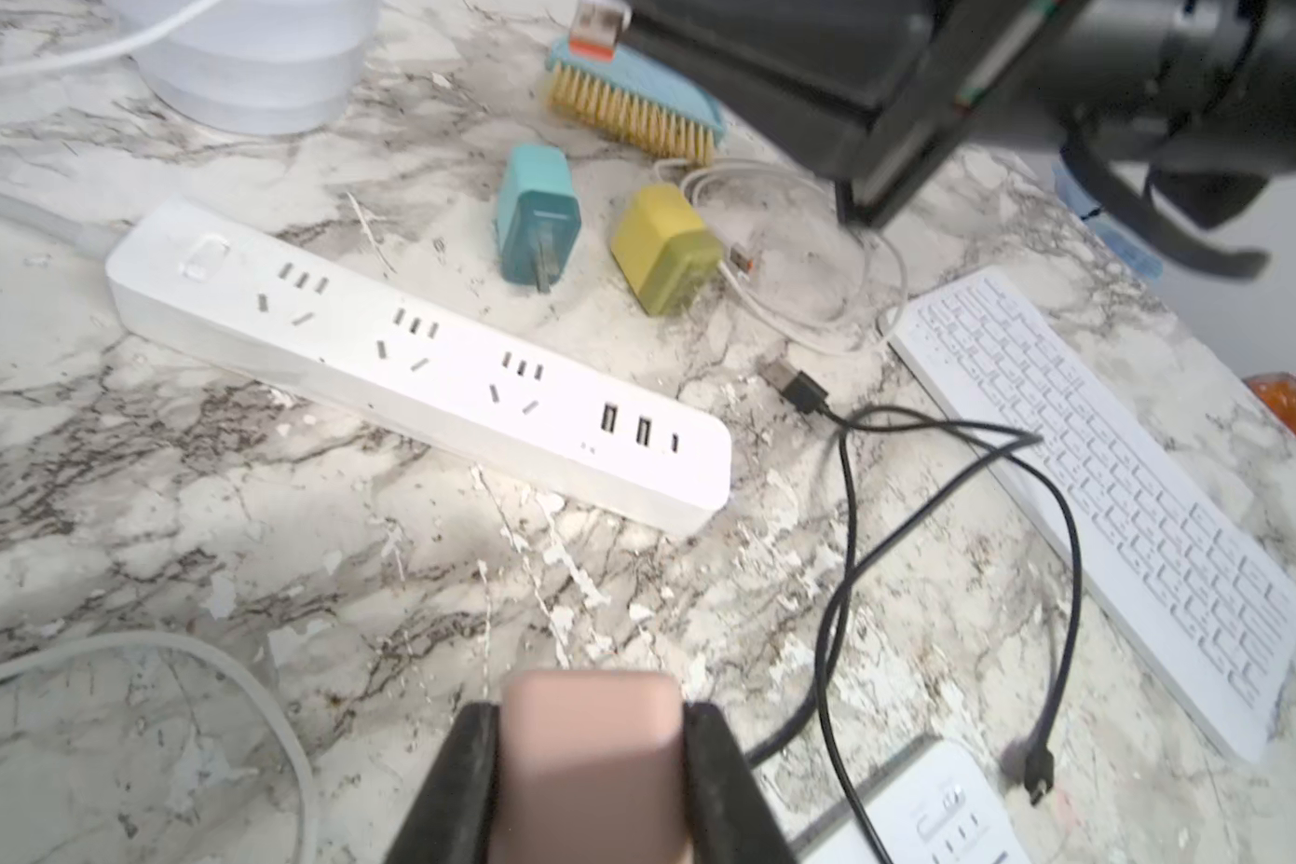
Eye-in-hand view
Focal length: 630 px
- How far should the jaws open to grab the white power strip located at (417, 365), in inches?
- 1.8 in
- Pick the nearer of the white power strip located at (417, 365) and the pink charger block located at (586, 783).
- The pink charger block
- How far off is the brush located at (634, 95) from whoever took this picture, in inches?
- 15.5 in
